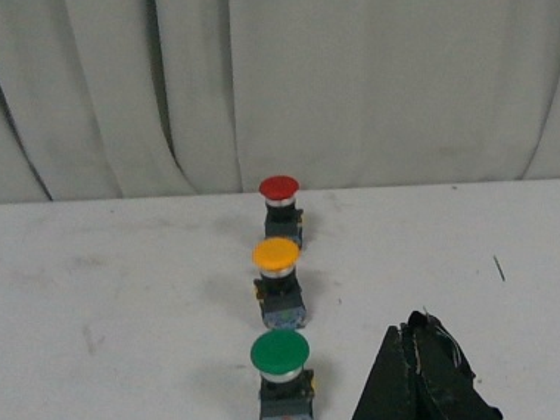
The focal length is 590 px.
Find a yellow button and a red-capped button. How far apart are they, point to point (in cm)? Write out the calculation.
Yellow button: pixel (277, 254), depth: about 46.9 cm
Red-capped button: pixel (280, 187), depth: about 56.3 cm
Gap in the image plane: about 5.6 cm
Depth gap = 56.3 - 46.9 = 9.4 cm
Distance = sqrt(gap in the image plane^2 + depth gap^2) = sqrt(5.6^2 + 9.4^2) = 10.9 cm
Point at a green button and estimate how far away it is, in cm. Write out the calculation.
Position in the image: (280, 352)
Edges: (251, 352), (308, 352)
Size in the image = 308 - 251 = 57 px
Real size: about 3.8 cm
Distance from the camera = focal length * real size / size in the image = 590 * 3.8 / 57 = 39.3 cm
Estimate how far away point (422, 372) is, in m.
0.085
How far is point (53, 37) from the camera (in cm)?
57.0
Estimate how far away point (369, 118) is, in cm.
64.1
